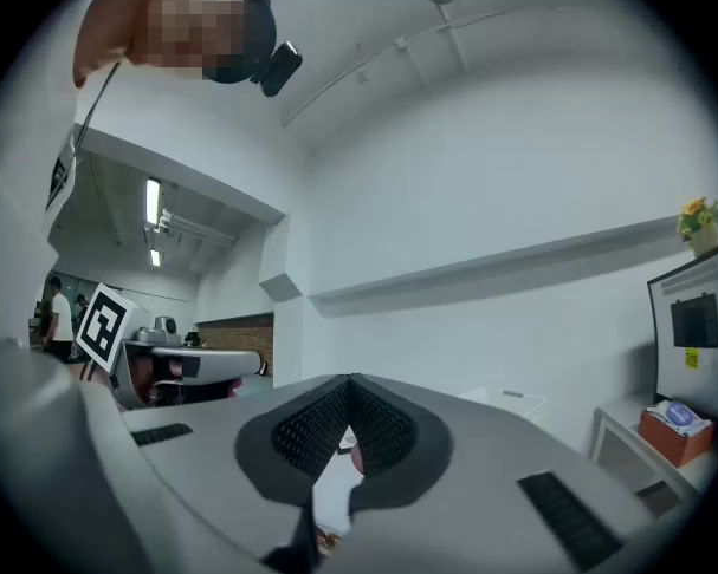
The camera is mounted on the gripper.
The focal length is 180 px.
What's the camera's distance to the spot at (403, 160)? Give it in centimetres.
92.1

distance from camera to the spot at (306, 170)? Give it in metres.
1.468

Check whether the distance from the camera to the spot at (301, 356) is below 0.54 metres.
No.

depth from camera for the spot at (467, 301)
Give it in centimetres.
75.6

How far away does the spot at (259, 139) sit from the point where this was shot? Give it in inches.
41.6

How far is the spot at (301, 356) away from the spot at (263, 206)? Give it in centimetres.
107.4

